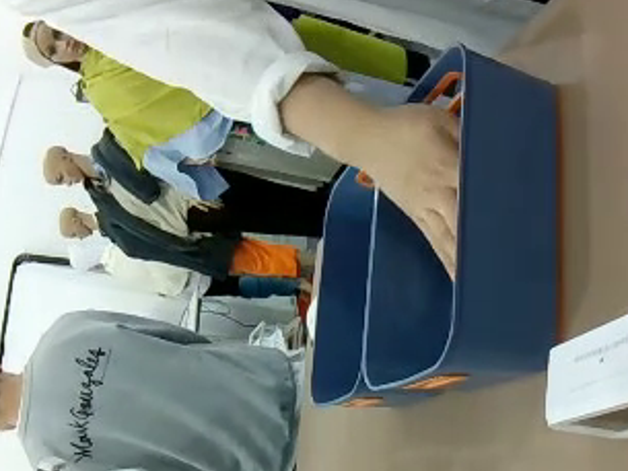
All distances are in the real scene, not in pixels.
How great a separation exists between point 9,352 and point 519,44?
4491 millimetres

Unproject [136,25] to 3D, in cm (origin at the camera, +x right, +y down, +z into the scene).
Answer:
(-18.7, -22.3, 75.4)

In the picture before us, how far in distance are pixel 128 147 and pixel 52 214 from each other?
2753mm

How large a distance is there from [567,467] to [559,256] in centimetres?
16.5

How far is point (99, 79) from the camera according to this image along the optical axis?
85.58 inches

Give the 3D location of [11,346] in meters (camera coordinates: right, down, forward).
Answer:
(-1.974, 0.676, 4.543)

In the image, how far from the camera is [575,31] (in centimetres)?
60.7

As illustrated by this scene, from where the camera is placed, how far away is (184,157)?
2.36m

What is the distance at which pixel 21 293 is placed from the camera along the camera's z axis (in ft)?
15.33

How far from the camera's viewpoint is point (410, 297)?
2.361 feet

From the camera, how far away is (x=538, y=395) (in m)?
0.56

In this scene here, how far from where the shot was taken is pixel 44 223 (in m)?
4.84

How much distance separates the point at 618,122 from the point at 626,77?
0.04 meters

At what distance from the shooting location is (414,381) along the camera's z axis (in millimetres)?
588

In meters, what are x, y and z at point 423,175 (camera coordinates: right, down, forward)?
(0.089, -0.050, 0.607)

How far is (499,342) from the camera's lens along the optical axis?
52.3 cm
